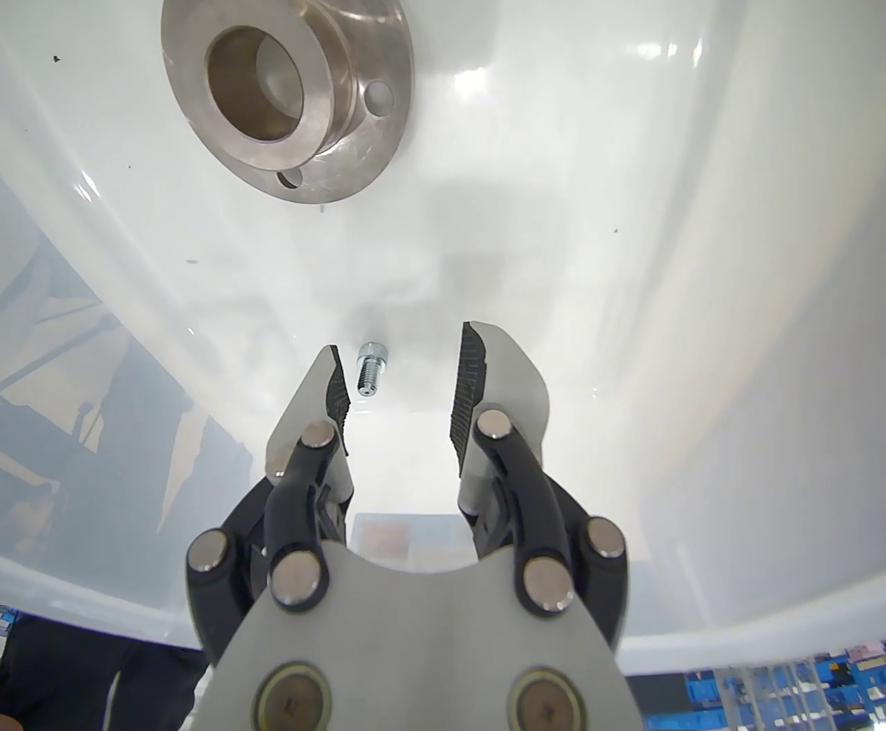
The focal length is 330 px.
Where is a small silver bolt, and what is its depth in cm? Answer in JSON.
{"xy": [367, 370], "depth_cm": 13.6}
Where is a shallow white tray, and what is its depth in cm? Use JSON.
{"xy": [693, 275], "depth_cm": 10.9}
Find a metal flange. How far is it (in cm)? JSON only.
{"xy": [287, 96], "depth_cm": 7.7}
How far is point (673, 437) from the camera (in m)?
0.174
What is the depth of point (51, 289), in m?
0.120
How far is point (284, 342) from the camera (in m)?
0.142
